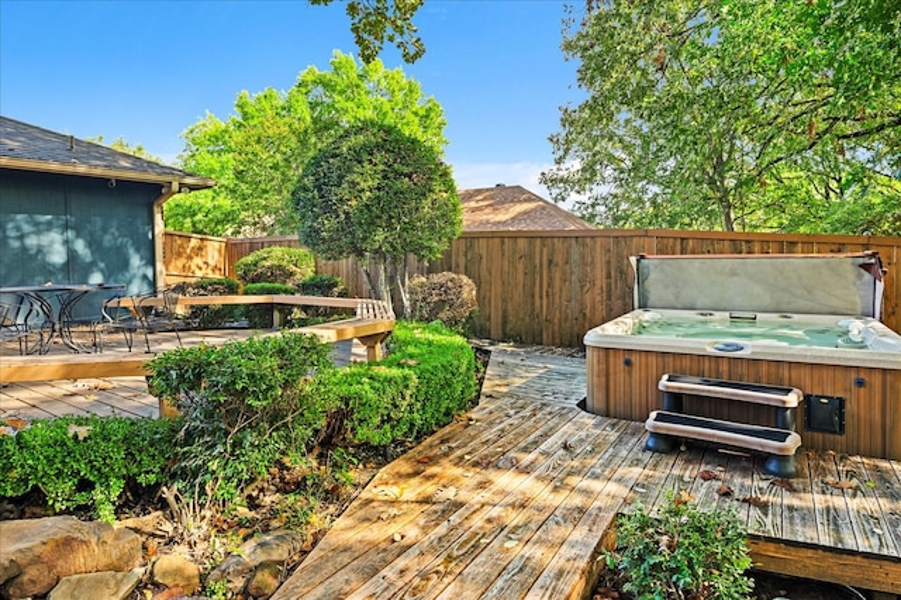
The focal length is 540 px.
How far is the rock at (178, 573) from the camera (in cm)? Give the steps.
Edges: (151, 573), (200, 573)
Actual size ≈ 18.0 cm
Apparent size = 200 − 151 = 49 px
Distance = focal length × actual size ÷ apparent size = 540 × 18.0 ÷ 49 = 198.4 cm
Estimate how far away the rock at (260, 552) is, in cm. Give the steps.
Edges: (210, 573), (301, 543)
Actual size ≈ 38.8 cm
Apparent size = √((301 − 210)² + (573 − 543)²) = 96 px
Distance = focal length × actual size ÷ apparent size = 540 × 38.8 ÷ 96 = 218.2 cm
